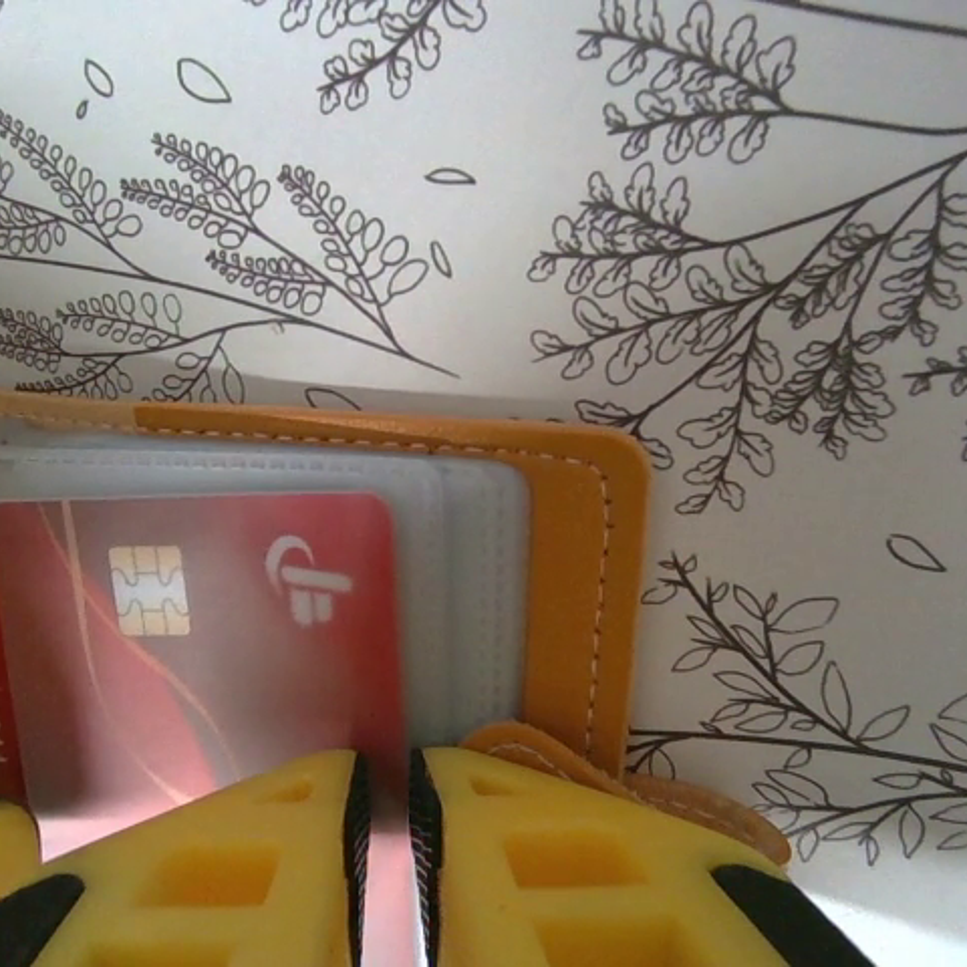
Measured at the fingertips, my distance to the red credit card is 3.3 cm.
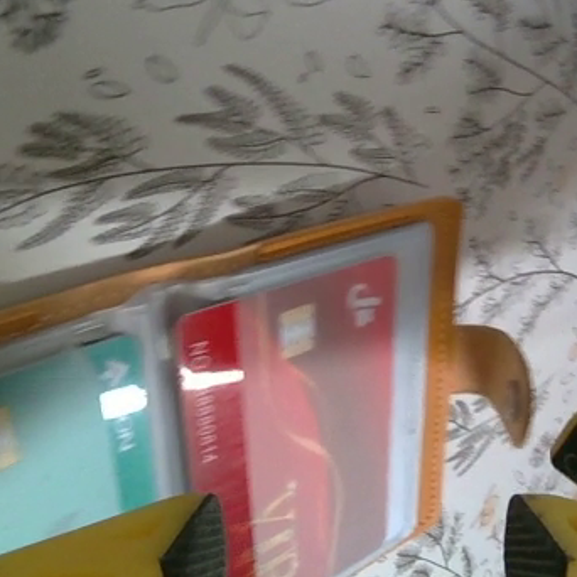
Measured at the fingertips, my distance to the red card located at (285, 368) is 4.9 cm.
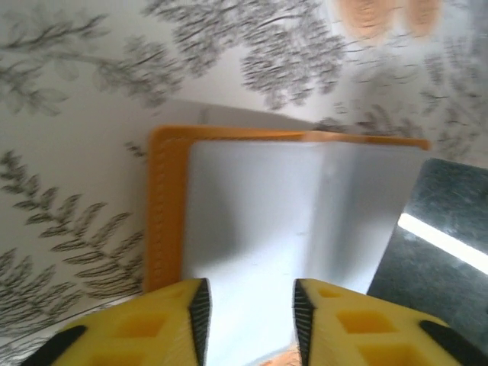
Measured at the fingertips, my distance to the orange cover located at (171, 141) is 5.3 cm.
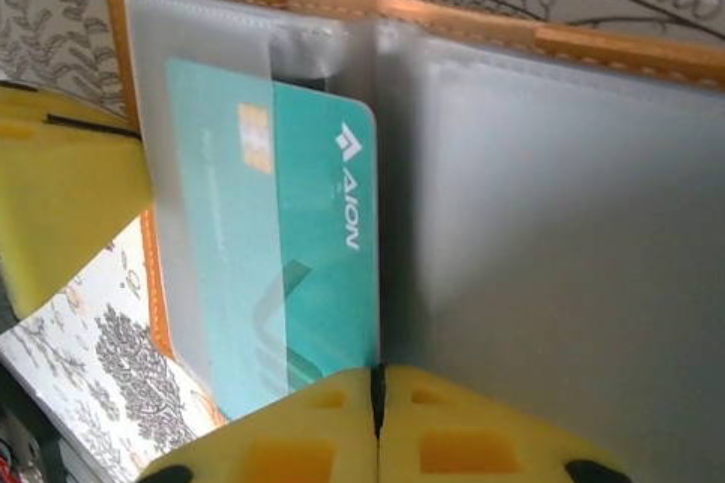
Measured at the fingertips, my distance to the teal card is 4.1 cm.
